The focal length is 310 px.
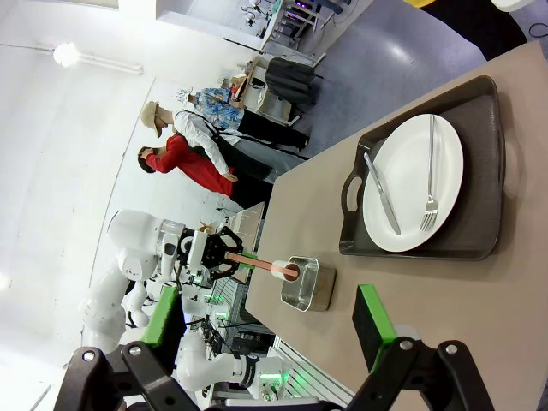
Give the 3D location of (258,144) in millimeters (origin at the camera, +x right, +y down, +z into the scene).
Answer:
(-129, -486, 2241)

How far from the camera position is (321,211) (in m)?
0.876

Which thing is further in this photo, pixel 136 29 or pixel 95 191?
pixel 95 191

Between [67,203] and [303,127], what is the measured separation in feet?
11.659

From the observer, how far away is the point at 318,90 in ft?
13.069

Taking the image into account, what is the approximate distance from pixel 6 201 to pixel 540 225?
5.212m

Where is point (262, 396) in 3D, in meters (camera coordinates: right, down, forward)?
(-0.050, 0.695, 1.020)

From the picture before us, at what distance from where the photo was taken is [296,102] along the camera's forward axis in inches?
157.29

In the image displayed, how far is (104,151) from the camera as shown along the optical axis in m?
4.015

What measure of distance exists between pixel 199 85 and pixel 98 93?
5.262ft

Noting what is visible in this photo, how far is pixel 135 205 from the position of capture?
4.204m

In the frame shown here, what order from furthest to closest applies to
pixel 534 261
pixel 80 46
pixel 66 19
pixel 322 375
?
pixel 80 46 > pixel 66 19 > pixel 322 375 > pixel 534 261

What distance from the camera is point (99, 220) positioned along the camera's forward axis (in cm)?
396.2

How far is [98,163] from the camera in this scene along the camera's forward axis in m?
3.969

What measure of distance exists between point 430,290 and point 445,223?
4.21 inches

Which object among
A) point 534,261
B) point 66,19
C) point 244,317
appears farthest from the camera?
point 66,19

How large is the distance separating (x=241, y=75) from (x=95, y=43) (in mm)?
2282

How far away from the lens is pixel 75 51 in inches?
139.67

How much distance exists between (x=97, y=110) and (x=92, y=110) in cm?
8.5

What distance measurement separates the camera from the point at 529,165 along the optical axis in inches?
12.32

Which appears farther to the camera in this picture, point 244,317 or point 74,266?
point 74,266

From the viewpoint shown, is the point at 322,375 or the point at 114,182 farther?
the point at 114,182

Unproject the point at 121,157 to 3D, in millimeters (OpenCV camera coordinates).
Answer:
(-2254, -781, 4114)
